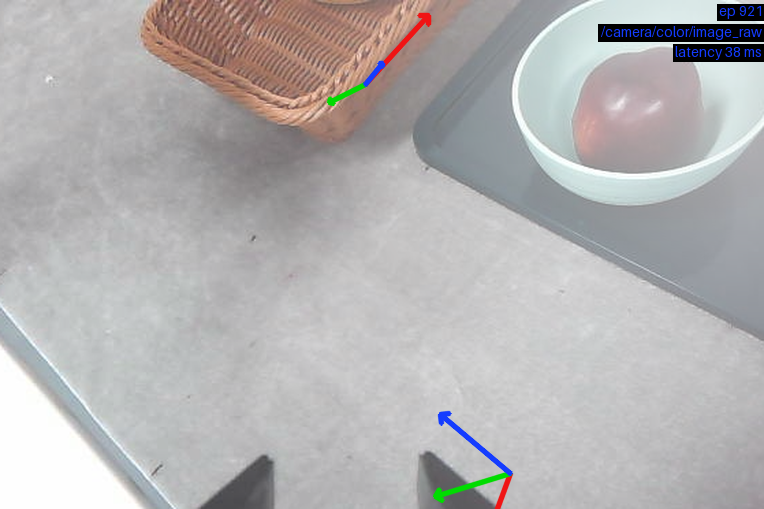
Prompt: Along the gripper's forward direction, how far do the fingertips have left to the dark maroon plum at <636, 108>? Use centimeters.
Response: 20.8

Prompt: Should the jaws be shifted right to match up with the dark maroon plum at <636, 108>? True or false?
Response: True

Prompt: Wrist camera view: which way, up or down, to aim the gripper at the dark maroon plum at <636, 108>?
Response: up

